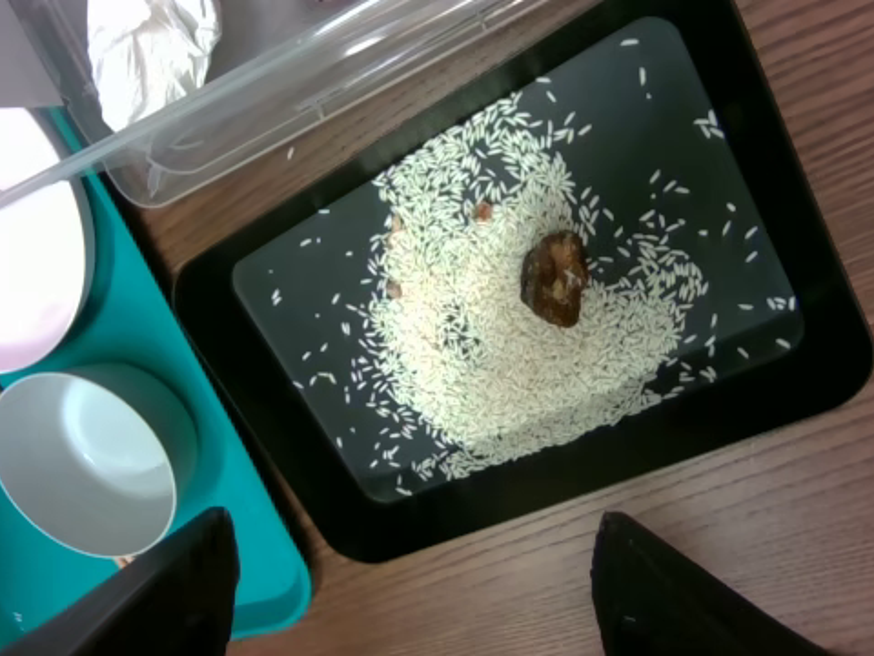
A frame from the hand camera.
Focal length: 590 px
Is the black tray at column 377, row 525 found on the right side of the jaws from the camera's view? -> no
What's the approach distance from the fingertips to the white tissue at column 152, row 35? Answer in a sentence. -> The fingertips would come level with the white tissue at column 152, row 35 after a forward move of 20.4 cm.
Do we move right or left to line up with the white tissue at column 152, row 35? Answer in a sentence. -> With respect to the fingers, the white tissue at column 152, row 35 is located on the left.
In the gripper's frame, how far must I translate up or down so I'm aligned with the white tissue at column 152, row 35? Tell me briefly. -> It's 8.0 cm up in the gripper's frame.
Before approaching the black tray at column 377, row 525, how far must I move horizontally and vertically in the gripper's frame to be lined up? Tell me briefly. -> Move the gripper 2.1 cm left and 17.5 cm down.
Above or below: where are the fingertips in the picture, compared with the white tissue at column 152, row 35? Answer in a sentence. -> In the picture, the fingertips are below the white tissue at column 152, row 35.
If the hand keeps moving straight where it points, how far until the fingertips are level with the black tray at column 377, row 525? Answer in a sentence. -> Measured along the approach axis, the fingertips are short of the black tray at column 377, row 525 by 19.0 cm.
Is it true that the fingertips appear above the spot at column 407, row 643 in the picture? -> Yes.
